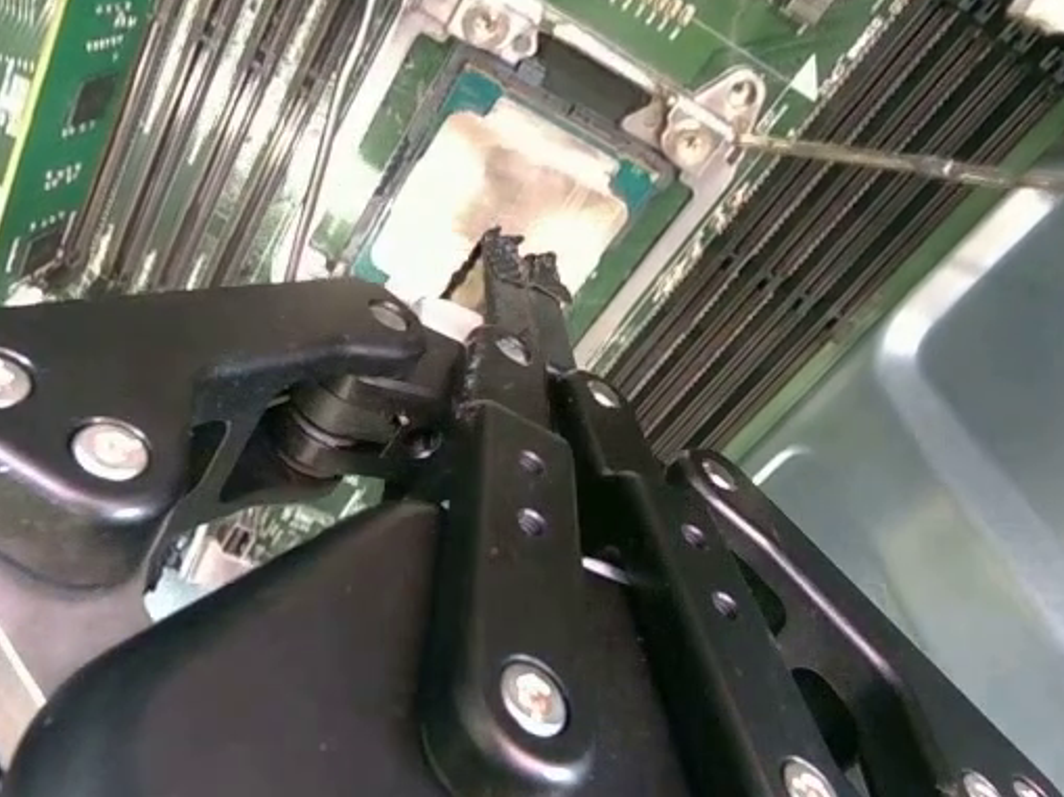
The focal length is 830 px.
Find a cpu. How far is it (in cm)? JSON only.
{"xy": [504, 185], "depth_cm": 16.6}
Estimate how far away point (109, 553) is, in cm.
6.7
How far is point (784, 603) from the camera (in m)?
0.104
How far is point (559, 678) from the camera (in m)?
0.065
